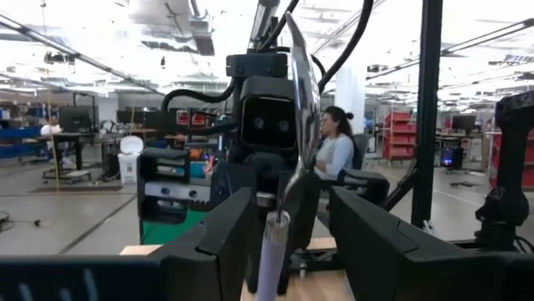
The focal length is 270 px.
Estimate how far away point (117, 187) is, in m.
4.847
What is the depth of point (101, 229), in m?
3.052
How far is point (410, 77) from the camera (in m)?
5.773
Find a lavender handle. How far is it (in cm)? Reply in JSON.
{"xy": [275, 233], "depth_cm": 13.5}
